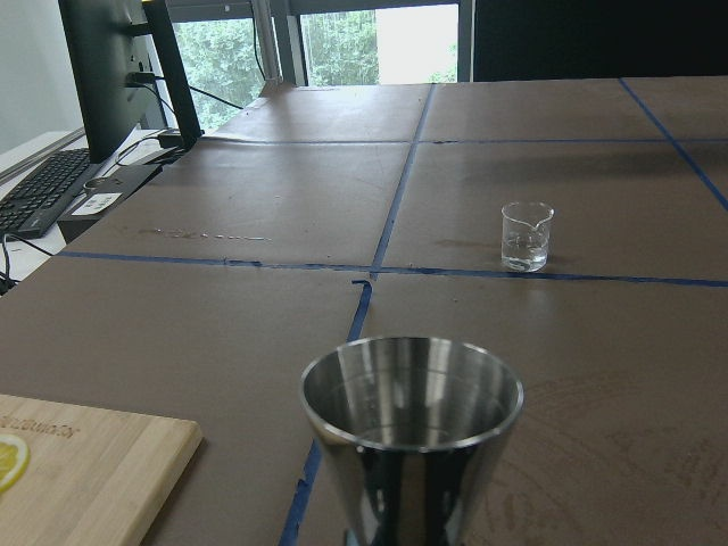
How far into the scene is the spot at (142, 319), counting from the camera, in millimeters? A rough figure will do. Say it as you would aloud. five hundred twenty-three millimetres
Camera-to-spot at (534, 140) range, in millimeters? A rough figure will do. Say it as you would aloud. eight hundred fifty-seven millimetres
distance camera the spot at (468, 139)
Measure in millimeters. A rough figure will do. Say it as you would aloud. eight hundred eighty-five millimetres
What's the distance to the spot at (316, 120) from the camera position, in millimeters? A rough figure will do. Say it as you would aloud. one thousand forty-two millimetres
